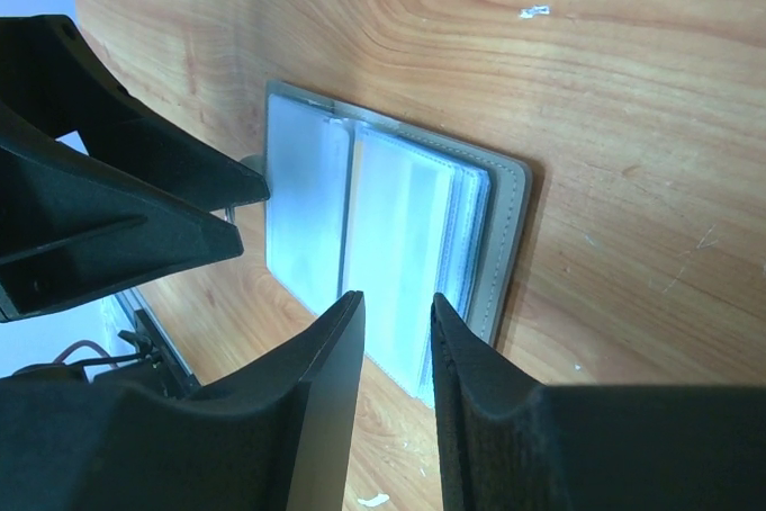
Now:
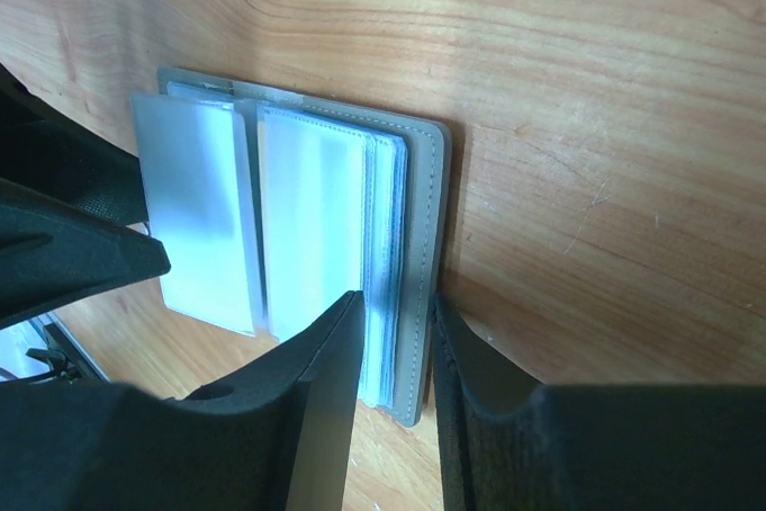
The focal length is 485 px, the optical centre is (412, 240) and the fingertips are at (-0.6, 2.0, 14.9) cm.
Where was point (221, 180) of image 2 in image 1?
[329, 185]
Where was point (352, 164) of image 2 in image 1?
[439, 190]
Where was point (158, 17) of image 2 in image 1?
[279, 43]
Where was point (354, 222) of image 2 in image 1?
[435, 239]
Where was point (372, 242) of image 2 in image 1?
[449, 258]
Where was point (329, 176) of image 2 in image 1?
[416, 196]
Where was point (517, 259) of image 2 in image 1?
[614, 293]
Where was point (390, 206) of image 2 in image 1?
[470, 230]
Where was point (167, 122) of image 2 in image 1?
[292, 132]
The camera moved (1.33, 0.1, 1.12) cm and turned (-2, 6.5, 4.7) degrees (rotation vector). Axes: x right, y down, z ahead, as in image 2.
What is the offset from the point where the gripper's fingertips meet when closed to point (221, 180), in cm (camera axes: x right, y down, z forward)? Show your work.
In image 1: (329, 185)
Lens distortion: small
With the camera's turn undone = (329, 185) rotated by (2, -6.5, -4.7) degrees = (265, 176)
Disparity in x = 265 - 221 = 44 px
Pixels from centre = 265 - 412 = -147 px
Depth = (focal length * move right - pixels from centre * move ahead) / disparity = (485 * 1.33 - (-147) * 1.12) / 44 = (645.05 - (-164.64)) / 44 = 809.69 / 44 = 18.4 cm
Right of the camera = (x - centre x) * depth / focal length = (221 - 412) * 18.4 / 485 = -7.2 cm
Down from the camera = (y - centre y) * depth / focal length = (180 - 240) * 18.4 / 485 = -2.3 cm
From the fingertips = (right, down, depth) - fingertips = (-7.2, -2.3, 18.4) - (-0.6, 2.0, 14.9) = (-6.6, -4.3, 3.5) cm
If I closed now, would that point be between the fingertips? no
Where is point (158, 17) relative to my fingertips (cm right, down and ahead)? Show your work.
In image 1: (279, 43)
Lens distortion: small
With the camera's turn undone = (279, 43) rotated by (2, -6.5, -4.7) degrees = (198, 29)
Disparity in x = 198 - 158 = 40 px
Pixels from centre = 198 - 412 = -214 px
Depth = (focal length * move right - pixels from centre * move ahead) / disparity = (485 * 1.33 - (-214) * 1.12) / 40 = (645.05 - (-239.68)) / 40 = 884.73 / 40 = 22.1 cm
Right of the camera ~ -11.7 cm
Down from the camera ~ -10.3 cm
From the fingertips = (right, down, depth) - fingertips = (-11.7, -10.3, 22.1) - (-0.6, 2.0, 14.9) = (-11.1, -12.3, 7.2) cm
If I closed now, would that point be between the fingertips? no
